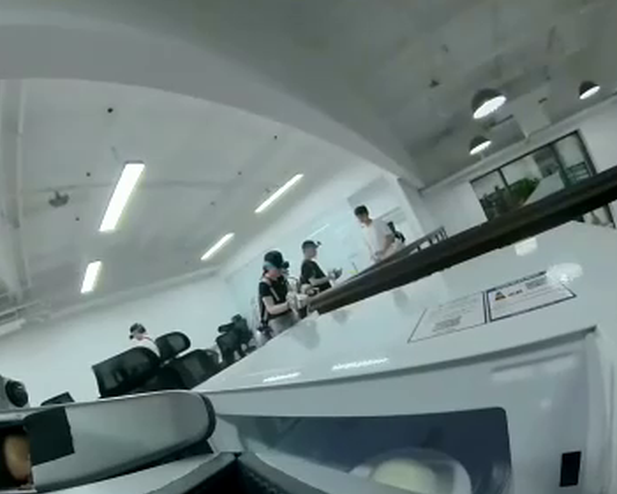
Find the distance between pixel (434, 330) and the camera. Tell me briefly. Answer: It's roughly 6.1 inches from the lens.
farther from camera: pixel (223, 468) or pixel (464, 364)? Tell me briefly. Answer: Pixel (464, 364) lies farther out.
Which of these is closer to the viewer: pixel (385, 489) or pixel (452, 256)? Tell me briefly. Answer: Pixel (385, 489) is in front.
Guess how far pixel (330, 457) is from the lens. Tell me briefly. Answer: Its depth is about 12.6 inches.
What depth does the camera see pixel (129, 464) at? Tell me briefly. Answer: Close to 2.3 inches.
